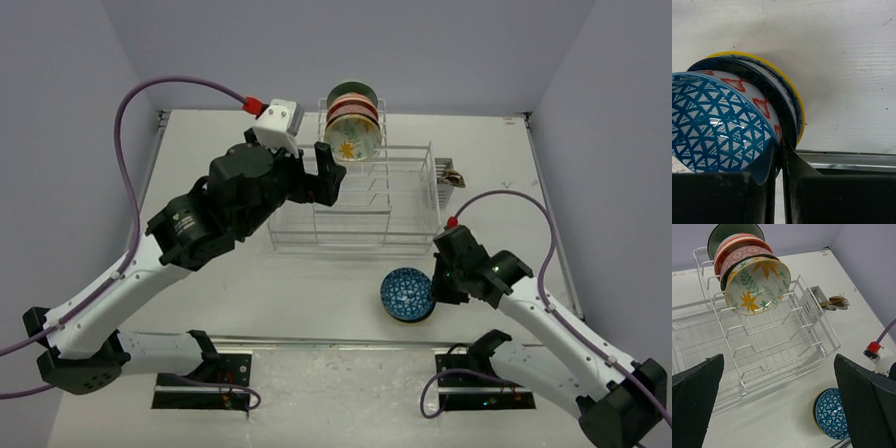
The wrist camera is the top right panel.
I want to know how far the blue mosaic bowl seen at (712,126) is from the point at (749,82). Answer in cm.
7.6 centimetres

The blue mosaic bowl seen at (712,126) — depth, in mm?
183 millimetres

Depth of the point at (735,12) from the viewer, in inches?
7.2 inches

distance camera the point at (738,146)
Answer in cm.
18.7 centimetres

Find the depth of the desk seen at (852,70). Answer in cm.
18.6 centimetres

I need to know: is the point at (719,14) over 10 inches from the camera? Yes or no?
No

